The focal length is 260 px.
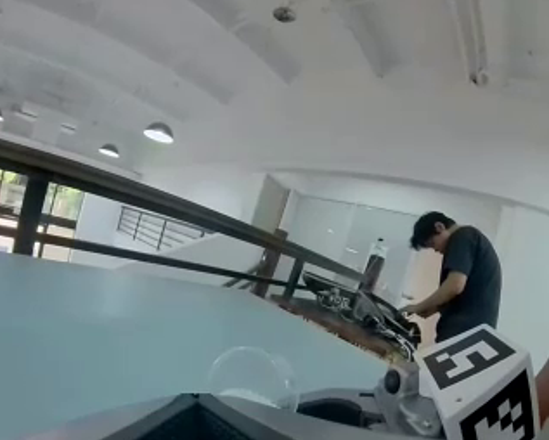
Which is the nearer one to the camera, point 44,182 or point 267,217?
point 44,182

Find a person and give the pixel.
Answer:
[461,274]

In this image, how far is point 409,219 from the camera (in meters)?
4.566

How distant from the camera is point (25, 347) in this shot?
0.182 meters

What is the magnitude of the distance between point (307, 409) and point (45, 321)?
353 millimetres

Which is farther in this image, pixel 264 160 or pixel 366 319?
pixel 264 160

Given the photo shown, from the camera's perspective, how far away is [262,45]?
361.1 cm

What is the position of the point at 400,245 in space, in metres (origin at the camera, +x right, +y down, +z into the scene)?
(2.166, 0.376, 4.527)

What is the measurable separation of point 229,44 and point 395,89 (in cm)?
234.5

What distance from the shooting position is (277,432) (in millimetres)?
65

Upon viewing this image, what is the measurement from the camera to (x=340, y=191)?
16.325ft

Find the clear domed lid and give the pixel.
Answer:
(251, 380)

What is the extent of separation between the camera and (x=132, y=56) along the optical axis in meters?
3.712

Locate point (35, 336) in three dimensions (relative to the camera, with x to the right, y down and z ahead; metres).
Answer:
(-0.285, 0.138, 0.209)

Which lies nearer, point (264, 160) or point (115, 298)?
point (115, 298)

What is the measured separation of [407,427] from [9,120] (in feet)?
23.530

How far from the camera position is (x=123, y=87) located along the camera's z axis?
4377mm

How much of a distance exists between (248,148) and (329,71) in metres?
1.740

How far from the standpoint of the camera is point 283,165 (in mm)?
4044
